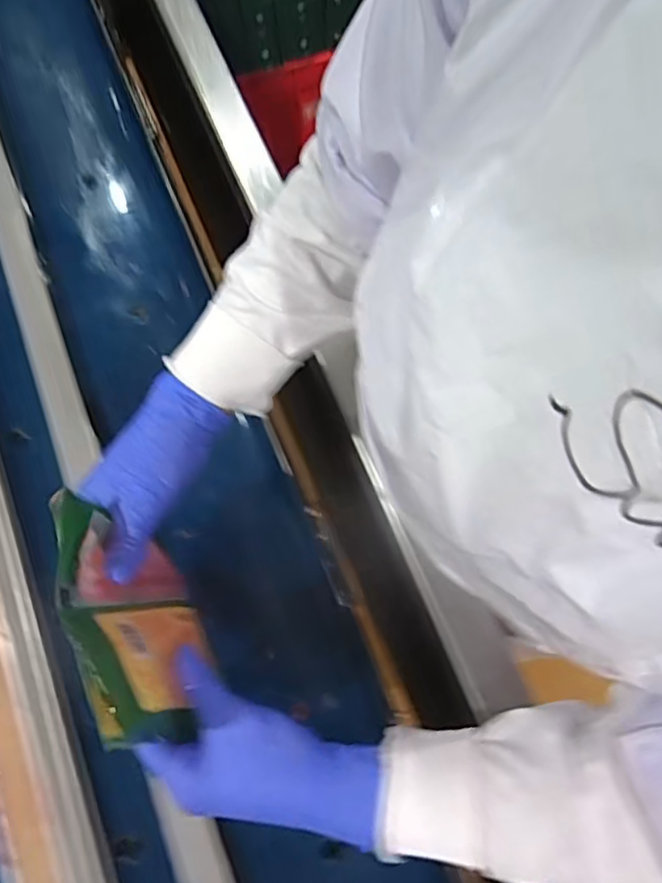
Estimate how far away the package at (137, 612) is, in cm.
35.5
